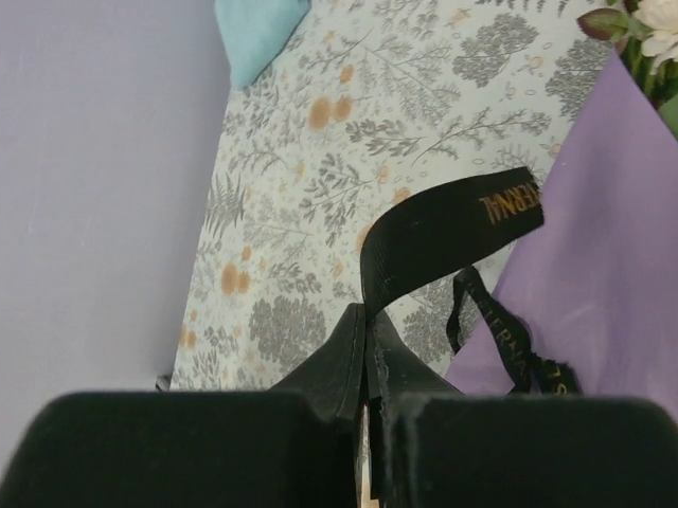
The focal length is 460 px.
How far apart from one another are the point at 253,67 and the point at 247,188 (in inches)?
6.45

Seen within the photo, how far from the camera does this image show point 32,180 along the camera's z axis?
626 millimetres

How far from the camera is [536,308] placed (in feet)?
0.91

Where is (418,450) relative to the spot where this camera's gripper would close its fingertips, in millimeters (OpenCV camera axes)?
(-4, -6, -117)

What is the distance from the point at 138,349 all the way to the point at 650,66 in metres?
0.78

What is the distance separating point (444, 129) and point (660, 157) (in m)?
0.20

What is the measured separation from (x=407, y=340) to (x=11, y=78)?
57.7 cm

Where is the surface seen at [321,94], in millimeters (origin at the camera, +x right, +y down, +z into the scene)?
(-19, -183, 531)

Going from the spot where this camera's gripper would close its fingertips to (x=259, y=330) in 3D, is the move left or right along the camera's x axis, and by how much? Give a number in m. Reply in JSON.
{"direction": "left", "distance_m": 0.108}

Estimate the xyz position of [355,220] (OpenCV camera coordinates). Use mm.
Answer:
(18, -34, 465)

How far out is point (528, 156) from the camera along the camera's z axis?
0.33 metres

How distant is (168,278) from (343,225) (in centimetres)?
41.6

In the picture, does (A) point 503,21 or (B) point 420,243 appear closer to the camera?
(B) point 420,243

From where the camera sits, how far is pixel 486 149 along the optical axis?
0.36 meters

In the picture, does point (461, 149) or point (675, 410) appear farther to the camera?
point (461, 149)

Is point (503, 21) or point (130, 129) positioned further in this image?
point (130, 129)

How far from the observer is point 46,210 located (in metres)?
0.64

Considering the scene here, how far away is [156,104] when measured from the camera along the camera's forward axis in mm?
697

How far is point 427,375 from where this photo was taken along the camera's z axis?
0.09 metres

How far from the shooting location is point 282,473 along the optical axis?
31mm

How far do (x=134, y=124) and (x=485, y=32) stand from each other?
522 millimetres

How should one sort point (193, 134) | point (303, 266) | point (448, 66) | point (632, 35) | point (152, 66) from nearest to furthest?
point (632, 35)
point (448, 66)
point (303, 266)
point (152, 66)
point (193, 134)

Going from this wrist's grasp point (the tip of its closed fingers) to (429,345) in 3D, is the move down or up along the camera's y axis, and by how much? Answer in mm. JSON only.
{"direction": "down", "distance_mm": 57}

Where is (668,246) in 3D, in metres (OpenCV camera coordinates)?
(0.162, -0.004, 0.213)

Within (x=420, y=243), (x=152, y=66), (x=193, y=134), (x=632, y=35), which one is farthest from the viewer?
(x=193, y=134)

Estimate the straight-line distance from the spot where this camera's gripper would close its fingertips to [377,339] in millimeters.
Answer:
40

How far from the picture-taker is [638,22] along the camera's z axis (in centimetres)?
23.5
